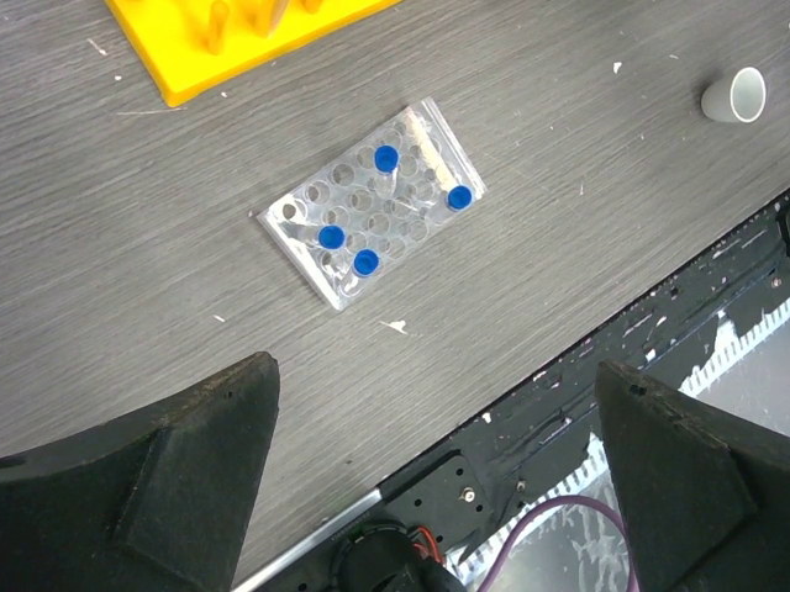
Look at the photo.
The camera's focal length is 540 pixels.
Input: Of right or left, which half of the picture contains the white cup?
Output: right
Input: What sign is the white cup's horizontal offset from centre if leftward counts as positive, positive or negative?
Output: negative
